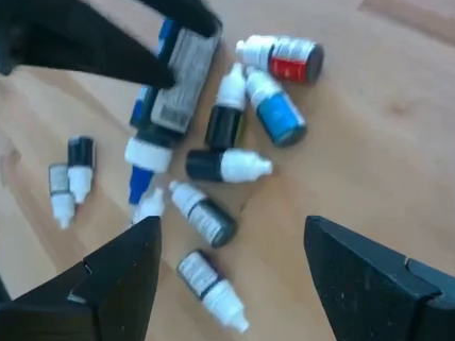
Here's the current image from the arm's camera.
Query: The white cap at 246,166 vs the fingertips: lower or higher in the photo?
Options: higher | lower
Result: higher
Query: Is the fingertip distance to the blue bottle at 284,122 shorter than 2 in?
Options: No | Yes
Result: No
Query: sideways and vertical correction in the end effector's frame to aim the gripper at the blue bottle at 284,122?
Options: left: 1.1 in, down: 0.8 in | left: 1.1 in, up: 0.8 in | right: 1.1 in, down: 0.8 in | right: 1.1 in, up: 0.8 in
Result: right: 1.1 in, up: 0.8 in
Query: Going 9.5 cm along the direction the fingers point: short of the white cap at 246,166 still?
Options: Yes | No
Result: No
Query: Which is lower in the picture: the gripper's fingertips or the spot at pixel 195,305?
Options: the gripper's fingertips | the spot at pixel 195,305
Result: the spot at pixel 195,305
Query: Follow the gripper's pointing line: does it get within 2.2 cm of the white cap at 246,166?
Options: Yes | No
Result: Yes
